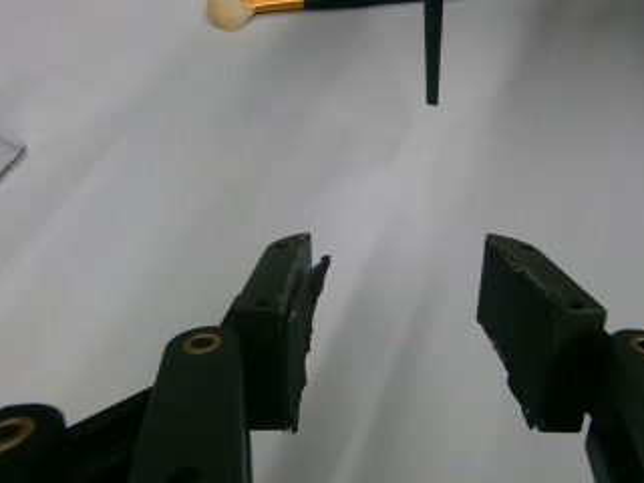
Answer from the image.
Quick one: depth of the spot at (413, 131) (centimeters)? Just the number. 22.0
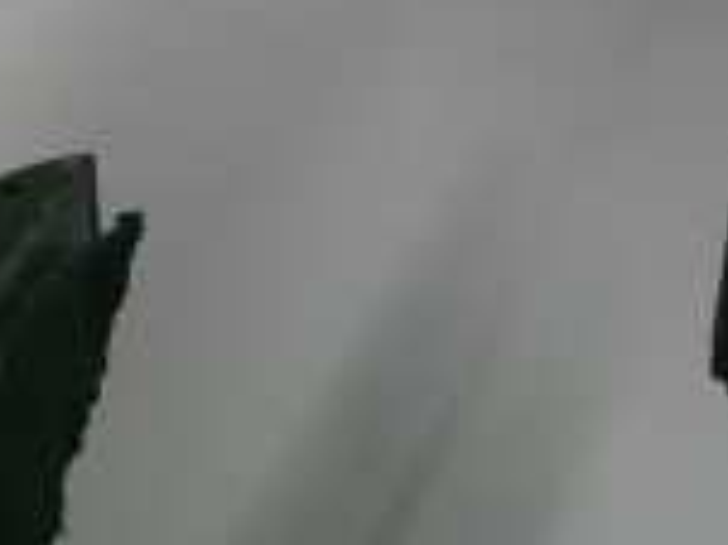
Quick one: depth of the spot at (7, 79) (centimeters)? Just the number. 20.8
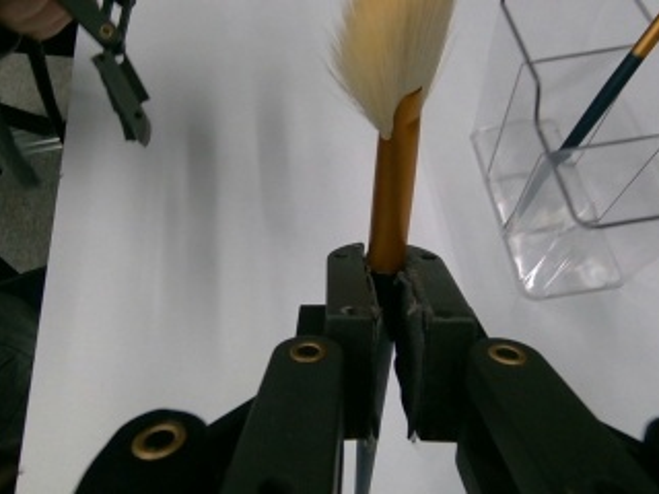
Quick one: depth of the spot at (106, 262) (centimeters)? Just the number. 29.8
